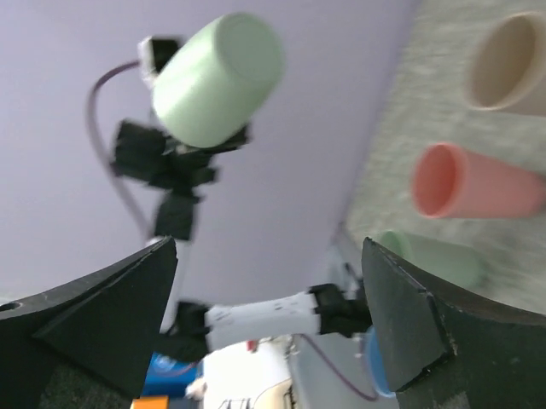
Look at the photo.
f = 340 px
Question: distance the surface at (x=269, y=271) and the surface at (x=293, y=378)
(in cm)
Answer: Approx. 45.1 cm

Question: Estimate depth: the surface at (x=269, y=271). (in cm)
Answer: Approx. 91.9 cm

Question: Report the depth value at the surface at (x=526, y=98). (in cm)
Answer: Approx. 29.0 cm

Question: What depth would a depth sensor at the camera report for the surface at (x=317, y=354), in cm?
Answer: Approx. 94.1 cm

Question: Can you tell me which is farther away, the surface at (x=293, y=378) or the surface at (x=333, y=282)?
Answer: The surface at (x=293, y=378)

Question: How far into the scene is the surface at (x=75, y=365), counting from the camera, in cm?
Answer: Approx. 7.6 cm

